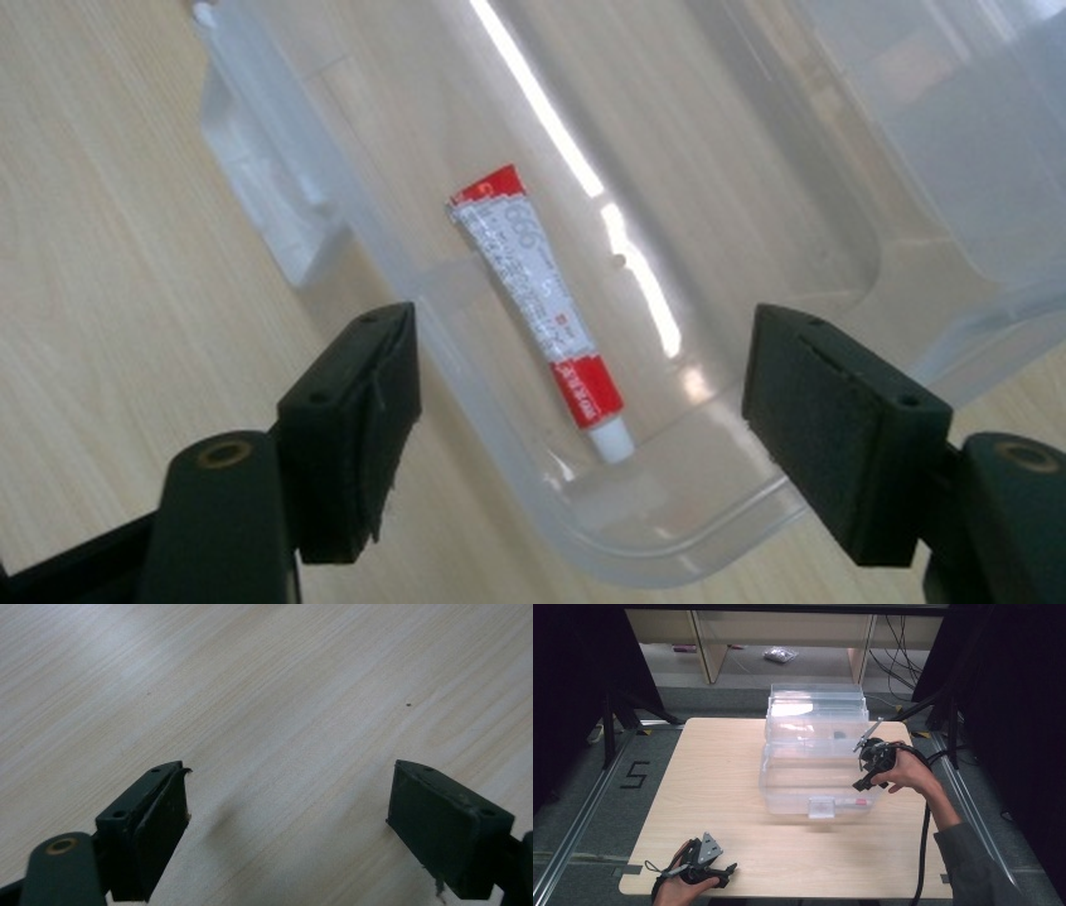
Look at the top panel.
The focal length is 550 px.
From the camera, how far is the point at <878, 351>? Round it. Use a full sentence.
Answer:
The z-distance from the camera to the point at <878, 351> is 24 centimeters.
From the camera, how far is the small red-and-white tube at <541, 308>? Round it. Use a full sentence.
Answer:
The z-distance from the camera to the small red-and-white tube at <541, 308> is 22 centimeters.
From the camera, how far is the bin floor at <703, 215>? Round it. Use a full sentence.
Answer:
The z-distance from the camera to the bin floor at <703, 215> is 24 centimeters.
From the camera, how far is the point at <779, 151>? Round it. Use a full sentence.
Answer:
The z-distance from the camera to the point at <779, 151> is 24 centimeters.
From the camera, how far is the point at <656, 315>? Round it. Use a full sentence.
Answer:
The z-distance from the camera to the point at <656, 315> is 23 centimeters.
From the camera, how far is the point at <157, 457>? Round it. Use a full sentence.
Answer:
The z-distance from the camera to the point at <157, 457> is 23 centimeters.
